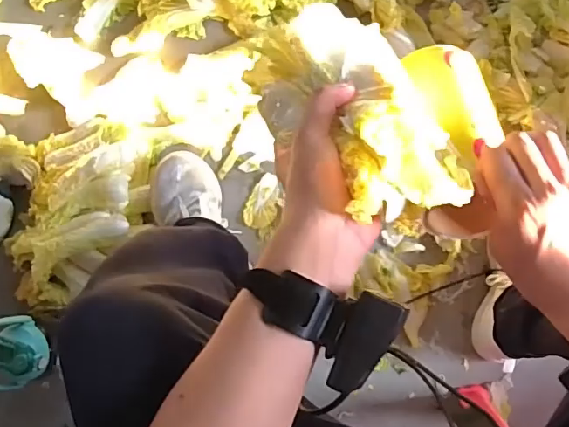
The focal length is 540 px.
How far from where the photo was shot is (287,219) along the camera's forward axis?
0.363m

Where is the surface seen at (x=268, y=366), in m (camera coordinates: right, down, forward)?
(-0.011, 0.094, 0.326)

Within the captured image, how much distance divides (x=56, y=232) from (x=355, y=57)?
67.4 cm

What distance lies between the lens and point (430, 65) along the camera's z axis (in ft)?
1.561

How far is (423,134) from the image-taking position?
363 millimetres

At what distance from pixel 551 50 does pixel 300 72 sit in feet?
2.316

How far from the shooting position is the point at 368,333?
34.0 cm

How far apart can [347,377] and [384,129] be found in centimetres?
16.6

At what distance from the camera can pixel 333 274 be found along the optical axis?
0.355 meters

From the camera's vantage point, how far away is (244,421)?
0.312 m

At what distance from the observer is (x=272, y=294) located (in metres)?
0.339

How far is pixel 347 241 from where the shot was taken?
0.361m

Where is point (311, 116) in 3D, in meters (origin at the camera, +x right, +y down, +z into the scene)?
(0.018, -0.069, 0.376)

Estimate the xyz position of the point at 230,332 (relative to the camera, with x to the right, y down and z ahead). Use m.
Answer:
(-0.036, 0.076, 0.341)

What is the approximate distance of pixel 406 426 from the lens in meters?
0.881

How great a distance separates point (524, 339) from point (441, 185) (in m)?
0.528
